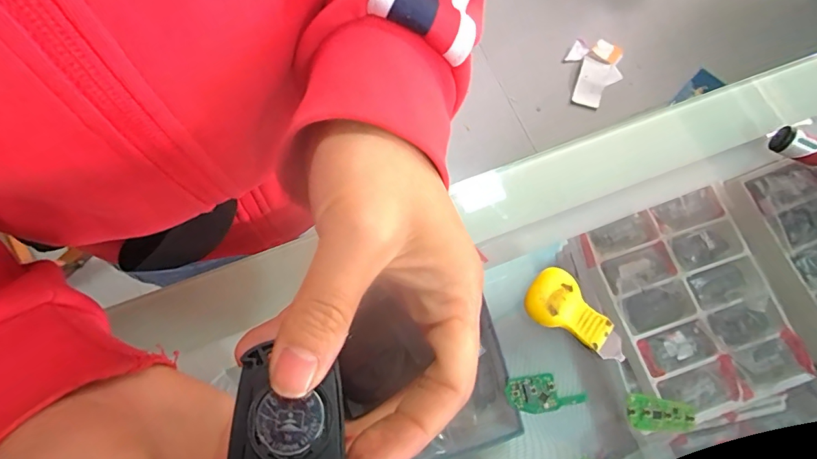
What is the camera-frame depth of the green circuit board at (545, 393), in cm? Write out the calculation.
Edges: (510, 403), (585, 392)
Physical span across the view ≈ 4.8 cm
Apparent span = √((585 − 510)² + (403 − 392)²) = 76 px
Focal length ≈ 430 px
Depth = focal length × physical span / apparent span = 430 × 4.8 / 76 = 27.2 cm
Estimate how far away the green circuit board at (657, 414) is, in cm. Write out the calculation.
Edges: (626, 409), (695, 423)
Physical span across the view ≈ 4.4 cm
Apparent span = √((695 − 626)² + (423 − 409)²) = 70 px
Depth = focal length × physical span / apparent span = 430 × 4.4 / 70 = 27.0 cm
